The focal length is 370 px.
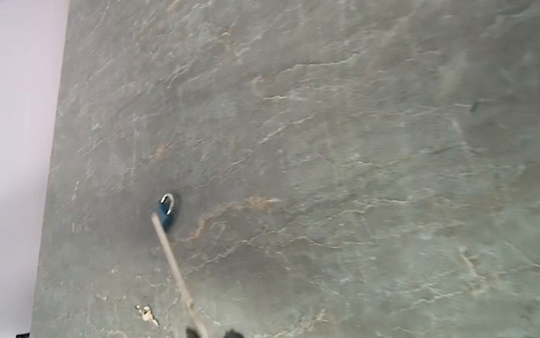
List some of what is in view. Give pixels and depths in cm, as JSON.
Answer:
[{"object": "thin silver key", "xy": [148, 313], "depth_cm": 40.7}]

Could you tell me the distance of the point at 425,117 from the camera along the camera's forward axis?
0.239m

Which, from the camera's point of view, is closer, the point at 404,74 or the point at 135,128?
the point at 404,74

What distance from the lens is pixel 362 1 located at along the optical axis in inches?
10.72

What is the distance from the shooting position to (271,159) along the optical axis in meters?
0.313

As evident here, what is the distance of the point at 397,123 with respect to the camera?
0.250 metres

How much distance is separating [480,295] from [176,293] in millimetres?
268

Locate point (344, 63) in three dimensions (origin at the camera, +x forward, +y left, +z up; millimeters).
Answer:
(277, -52, 72)

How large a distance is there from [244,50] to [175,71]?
0.370 ft

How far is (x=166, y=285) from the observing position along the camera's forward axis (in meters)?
0.393

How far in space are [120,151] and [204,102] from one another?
0.186 m

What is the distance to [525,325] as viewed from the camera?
0.203 meters

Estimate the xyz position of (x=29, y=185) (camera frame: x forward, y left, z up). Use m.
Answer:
(0.709, 0.501, -0.034)

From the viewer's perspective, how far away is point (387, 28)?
258 millimetres

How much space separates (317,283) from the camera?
276 millimetres

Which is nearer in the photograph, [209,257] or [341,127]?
[341,127]

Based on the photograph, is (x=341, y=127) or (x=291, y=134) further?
(x=291, y=134)

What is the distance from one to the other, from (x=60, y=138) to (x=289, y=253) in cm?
57.3
